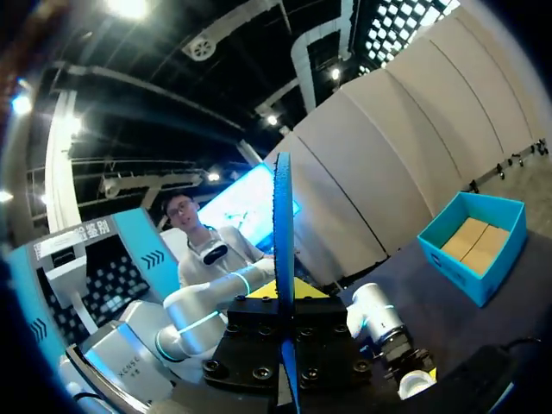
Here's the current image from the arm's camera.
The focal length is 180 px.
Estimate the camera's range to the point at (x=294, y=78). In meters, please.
4.504 meters
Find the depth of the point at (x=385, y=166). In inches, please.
60.9 inches
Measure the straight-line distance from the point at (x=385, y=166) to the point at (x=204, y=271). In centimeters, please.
170.8 centimeters
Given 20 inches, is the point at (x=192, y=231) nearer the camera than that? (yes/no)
no
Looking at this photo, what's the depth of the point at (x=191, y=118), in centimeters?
385.4 centimeters
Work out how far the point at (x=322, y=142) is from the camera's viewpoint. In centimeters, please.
171.1 centimeters
